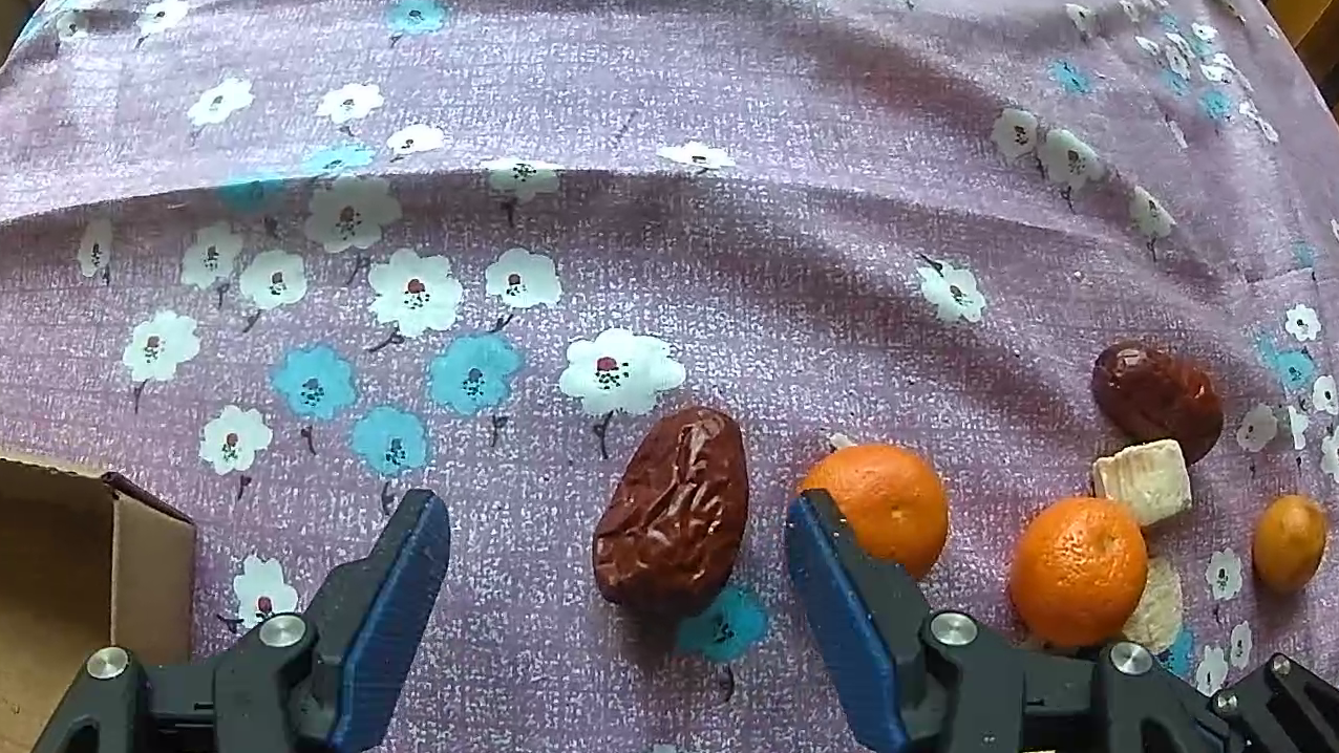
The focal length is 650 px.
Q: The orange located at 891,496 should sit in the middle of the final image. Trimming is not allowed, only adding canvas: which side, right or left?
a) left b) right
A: b
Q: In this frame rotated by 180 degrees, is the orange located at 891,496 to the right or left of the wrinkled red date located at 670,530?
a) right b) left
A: b
